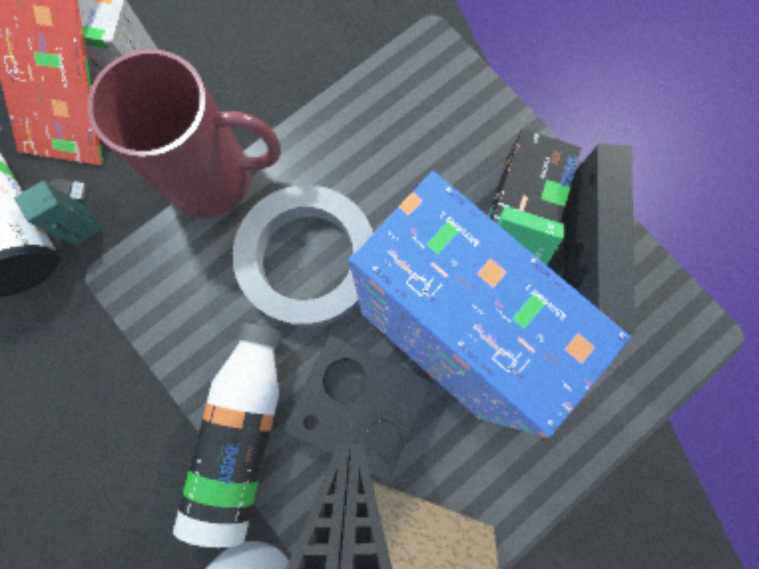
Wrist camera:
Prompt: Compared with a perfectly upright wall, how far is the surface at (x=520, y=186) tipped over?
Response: approx. 90°

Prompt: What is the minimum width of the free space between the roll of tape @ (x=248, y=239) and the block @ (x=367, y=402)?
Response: approx. 1 centimeter

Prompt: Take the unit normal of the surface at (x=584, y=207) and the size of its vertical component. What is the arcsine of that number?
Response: approx. 0°

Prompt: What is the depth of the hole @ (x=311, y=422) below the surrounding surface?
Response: approx. 1 centimeter

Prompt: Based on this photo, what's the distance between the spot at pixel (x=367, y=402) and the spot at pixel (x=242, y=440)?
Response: approx. 9 centimeters

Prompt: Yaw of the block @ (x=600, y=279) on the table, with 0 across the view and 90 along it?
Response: approx. 86°

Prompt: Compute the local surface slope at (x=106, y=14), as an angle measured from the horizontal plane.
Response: approx. 1°

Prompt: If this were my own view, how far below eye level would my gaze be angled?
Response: approx. 78°

